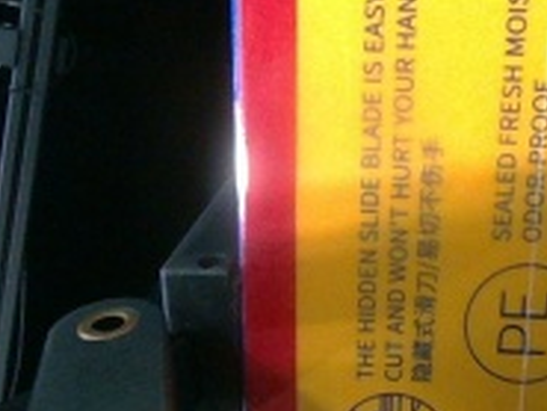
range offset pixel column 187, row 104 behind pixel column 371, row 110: 0.844 m
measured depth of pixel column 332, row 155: 0.068 m
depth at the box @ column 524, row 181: 0.065 m
